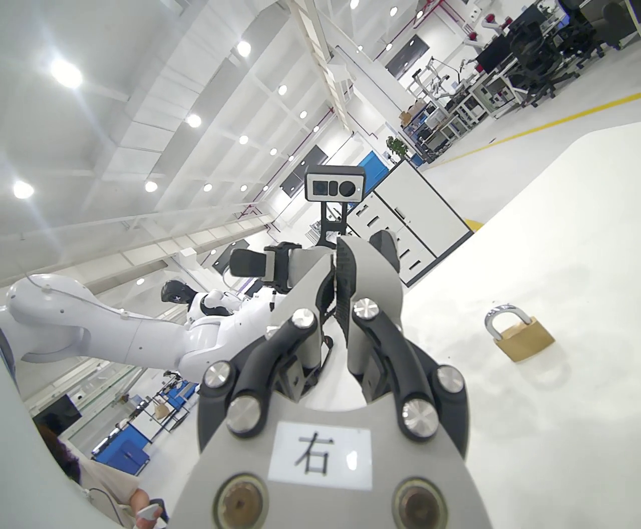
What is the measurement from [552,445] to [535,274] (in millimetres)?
203

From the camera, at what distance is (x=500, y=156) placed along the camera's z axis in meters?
3.031

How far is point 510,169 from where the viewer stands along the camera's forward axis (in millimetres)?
2510

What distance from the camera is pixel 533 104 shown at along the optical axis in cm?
348.7

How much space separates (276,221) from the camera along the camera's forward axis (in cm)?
676.8

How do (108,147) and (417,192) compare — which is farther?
(108,147)

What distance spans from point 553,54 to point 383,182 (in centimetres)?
382.2

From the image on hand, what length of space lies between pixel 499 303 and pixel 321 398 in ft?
7.176

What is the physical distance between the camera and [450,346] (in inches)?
12.47

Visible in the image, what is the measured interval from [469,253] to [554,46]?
5.121 meters

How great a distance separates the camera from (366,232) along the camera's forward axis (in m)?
2.242

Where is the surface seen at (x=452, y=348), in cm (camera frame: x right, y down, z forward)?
(17.4, 13.3, 31.0)

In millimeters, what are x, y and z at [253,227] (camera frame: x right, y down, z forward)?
(-1996, -658, 6915)

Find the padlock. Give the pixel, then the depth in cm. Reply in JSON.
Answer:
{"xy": [521, 335], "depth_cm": 21.8}

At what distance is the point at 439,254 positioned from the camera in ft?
7.125

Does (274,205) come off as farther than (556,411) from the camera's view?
Yes

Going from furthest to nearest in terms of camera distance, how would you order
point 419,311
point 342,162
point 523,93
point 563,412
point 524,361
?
point 342,162 → point 523,93 → point 419,311 → point 524,361 → point 563,412

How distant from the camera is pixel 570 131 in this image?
6.526 feet
